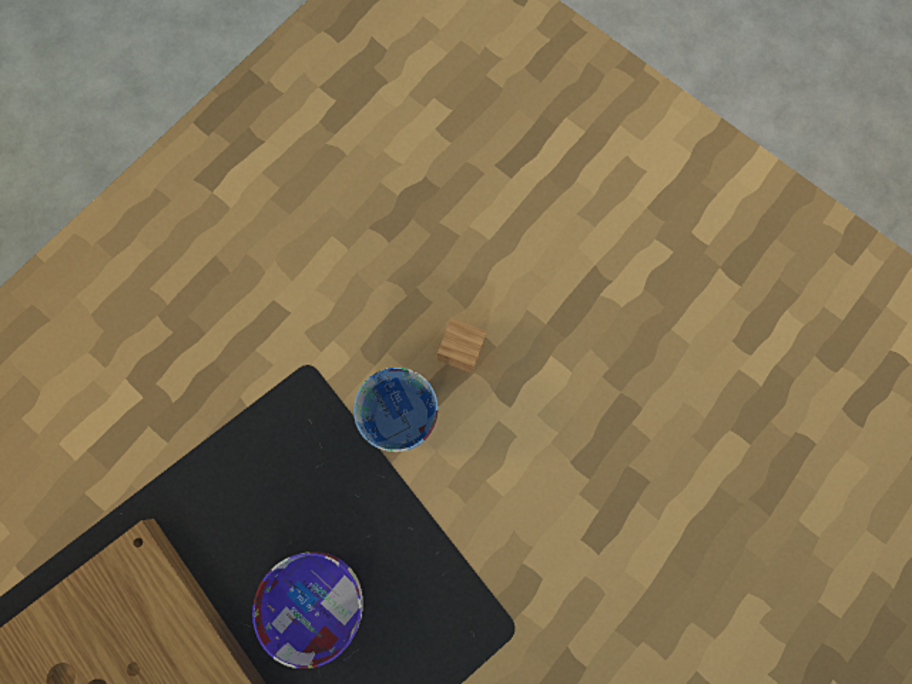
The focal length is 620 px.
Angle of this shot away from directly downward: 12 degrees
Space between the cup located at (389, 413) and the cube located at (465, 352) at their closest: 3 cm
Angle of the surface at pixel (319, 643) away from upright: 89 degrees
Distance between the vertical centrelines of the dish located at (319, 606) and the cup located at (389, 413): 16 cm
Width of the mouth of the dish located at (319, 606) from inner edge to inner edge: 8 cm
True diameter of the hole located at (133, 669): 1 cm
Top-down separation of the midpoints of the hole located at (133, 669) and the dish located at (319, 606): 14 cm
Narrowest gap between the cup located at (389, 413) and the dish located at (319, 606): 9 cm
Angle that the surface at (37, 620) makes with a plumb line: 90 degrees
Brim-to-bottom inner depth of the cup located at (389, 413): 6 cm
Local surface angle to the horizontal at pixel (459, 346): 0 degrees
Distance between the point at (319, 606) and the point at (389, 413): 16 cm
